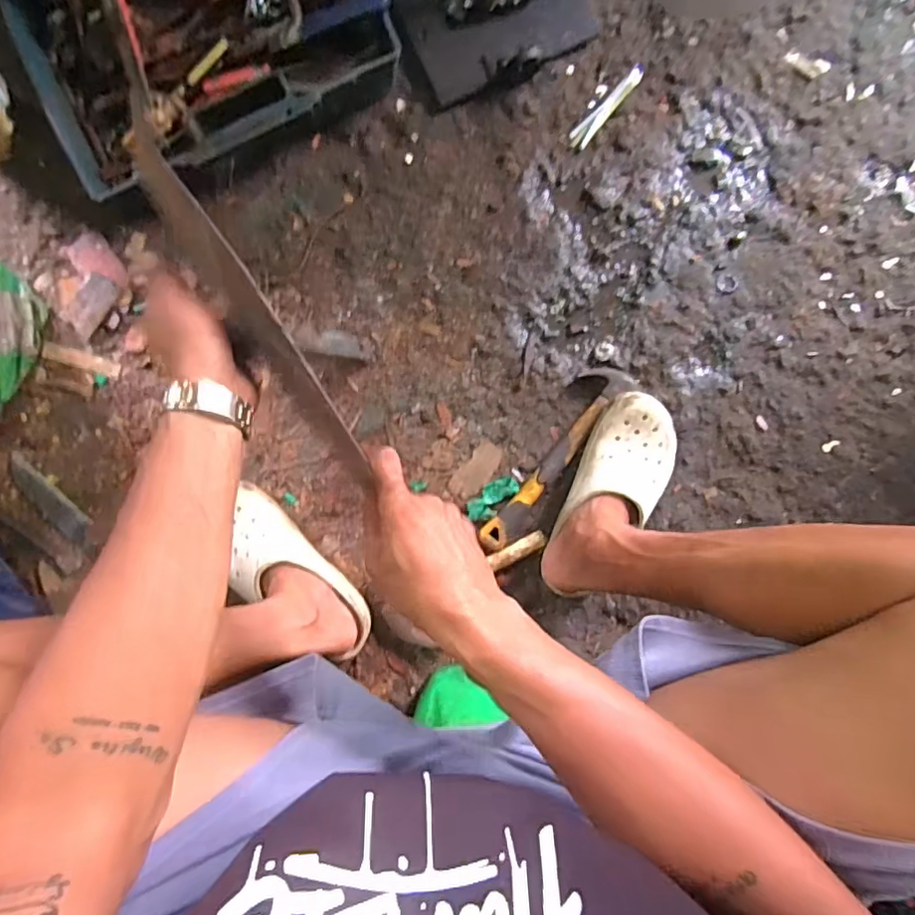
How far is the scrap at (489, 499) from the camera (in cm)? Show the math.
Edges: (469, 519), (514, 477)
True size ≈ 8.0 cm
Size in pixels = sqrt((514 - 469)^2 + (519 - 477)^2) = 62 px
Focal length ≈ 560 px
Depth = focal length * true size / size in pixels = 560 * 8.0 / 62 = 72.3 cm
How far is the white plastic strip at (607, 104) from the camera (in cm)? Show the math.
Edges: (639, 66), (571, 147)
True size ≈ 14.0 cm
Size in pixels = sqrt((639 - 571)^2 + (147 - 66)^2) = 106 px
Depth = focal length * true size / size in pixels = 560 * 14.0 / 106 = 74.0 cm
